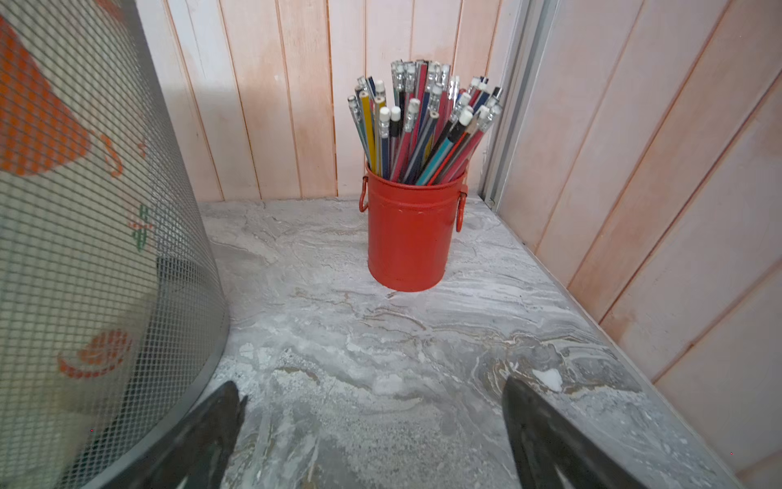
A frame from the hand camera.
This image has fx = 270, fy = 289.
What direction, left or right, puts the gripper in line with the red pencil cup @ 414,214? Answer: right
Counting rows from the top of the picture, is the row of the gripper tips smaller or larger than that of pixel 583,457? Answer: smaller
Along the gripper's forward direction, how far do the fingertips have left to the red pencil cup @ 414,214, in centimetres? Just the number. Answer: 16.9
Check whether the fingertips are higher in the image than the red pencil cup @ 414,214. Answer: no
